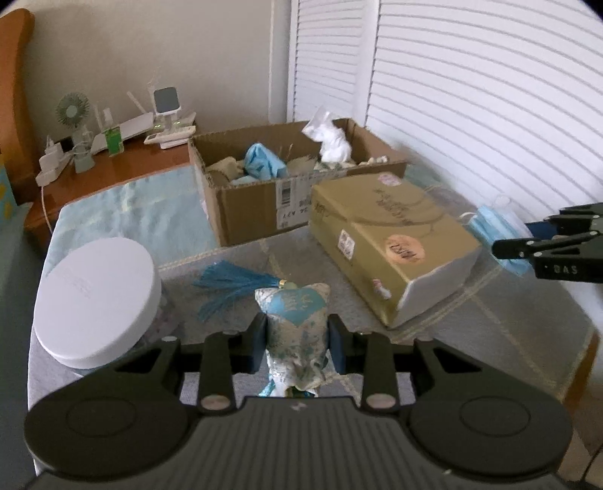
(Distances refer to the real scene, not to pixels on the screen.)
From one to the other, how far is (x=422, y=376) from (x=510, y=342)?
0.647ft

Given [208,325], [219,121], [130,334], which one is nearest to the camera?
[130,334]

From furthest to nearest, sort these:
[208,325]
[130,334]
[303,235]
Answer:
[303,235] → [208,325] → [130,334]

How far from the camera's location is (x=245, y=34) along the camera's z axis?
696mm

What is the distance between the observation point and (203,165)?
0.802 feet

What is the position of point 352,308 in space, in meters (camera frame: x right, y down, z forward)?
(0.043, 0.044, 0.222)

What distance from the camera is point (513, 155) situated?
282 millimetres

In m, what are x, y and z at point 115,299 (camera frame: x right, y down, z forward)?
(-0.105, 0.026, 0.135)

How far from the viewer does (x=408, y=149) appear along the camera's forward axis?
1.520 ft

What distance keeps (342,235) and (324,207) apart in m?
0.03

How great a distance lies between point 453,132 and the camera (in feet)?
1.18

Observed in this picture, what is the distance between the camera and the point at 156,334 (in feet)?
0.59

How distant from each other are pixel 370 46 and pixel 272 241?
1.498ft

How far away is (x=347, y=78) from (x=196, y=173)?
496 millimetres

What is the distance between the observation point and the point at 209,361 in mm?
79

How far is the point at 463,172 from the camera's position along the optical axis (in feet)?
1.22

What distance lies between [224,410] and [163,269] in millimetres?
219

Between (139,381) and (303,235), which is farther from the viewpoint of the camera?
(303,235)

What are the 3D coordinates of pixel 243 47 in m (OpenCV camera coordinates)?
(-0.182, -0.674, 0.725)

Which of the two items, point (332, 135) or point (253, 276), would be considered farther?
point (332, 135)

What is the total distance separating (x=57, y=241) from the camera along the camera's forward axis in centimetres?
26.6

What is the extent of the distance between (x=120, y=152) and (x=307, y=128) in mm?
546

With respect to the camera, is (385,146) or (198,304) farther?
(385,146)
